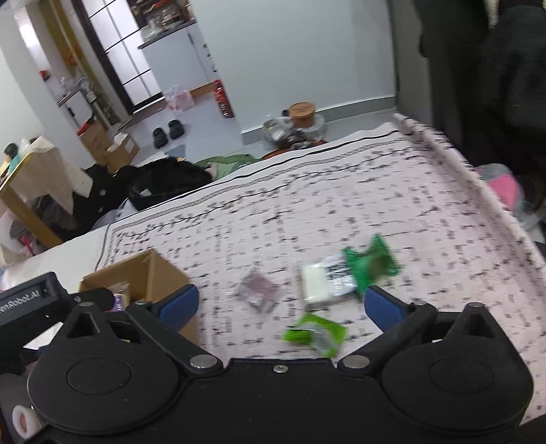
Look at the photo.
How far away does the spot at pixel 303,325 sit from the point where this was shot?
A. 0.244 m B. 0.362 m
A.

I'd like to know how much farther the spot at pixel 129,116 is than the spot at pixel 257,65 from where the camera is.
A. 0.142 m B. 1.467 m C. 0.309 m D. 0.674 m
B.

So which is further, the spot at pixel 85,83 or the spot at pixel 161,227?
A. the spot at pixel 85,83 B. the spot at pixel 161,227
A.

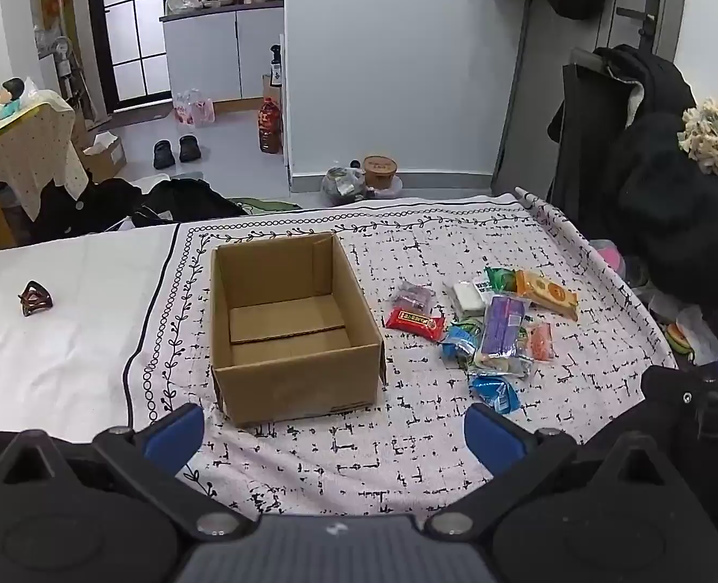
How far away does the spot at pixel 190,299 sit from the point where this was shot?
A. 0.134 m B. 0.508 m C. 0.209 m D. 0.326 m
B.

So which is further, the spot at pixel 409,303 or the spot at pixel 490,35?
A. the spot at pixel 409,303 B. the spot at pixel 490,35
B.

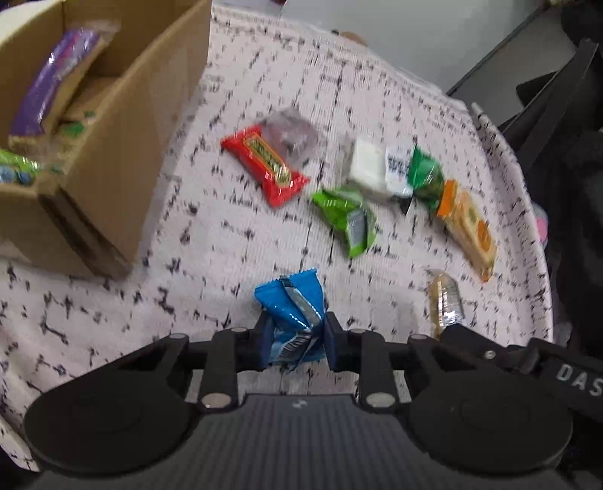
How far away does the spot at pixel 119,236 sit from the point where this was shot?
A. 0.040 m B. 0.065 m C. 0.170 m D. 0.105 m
D.

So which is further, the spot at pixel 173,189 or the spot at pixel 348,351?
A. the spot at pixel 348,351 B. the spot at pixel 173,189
B.

